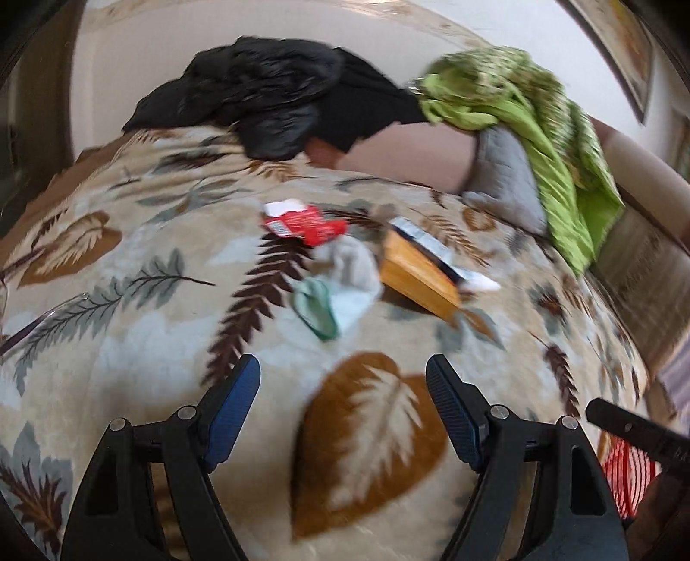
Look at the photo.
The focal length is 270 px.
<question>Which is more close to camera, the green-edged packet at pixel column 317, row 308 or the green cloth at pixel column 539, row 112? Reply in plain English.</question>
<answer>It looks like the green-edged packet is nearer.</answer>
<question>What distance separates the orange box at pixel column 416, row 269 from the camera? Answer in centimeters. Reply in plain English.</question>
<answer>25.5 centimeters or so.</answer>
<question>the depth at the silver-white pack at pixel column 424, row 239? Answer in centimeters. Reply in plain English.</question>
<answer>Roughly 31.1 centimeters from the viewpoint.</answer>
